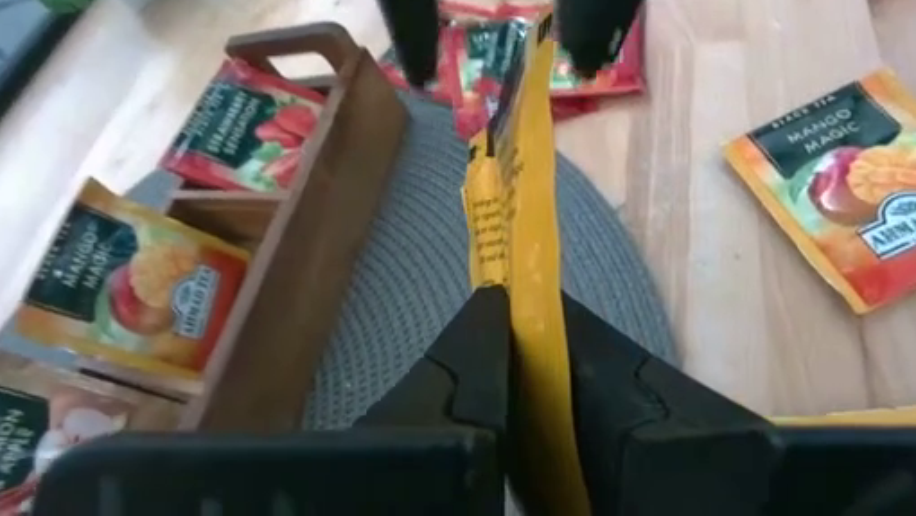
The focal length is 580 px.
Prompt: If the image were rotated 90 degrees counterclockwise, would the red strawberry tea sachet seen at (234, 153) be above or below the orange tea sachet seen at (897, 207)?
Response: below

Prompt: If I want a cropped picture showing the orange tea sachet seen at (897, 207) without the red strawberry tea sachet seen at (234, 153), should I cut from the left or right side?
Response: left

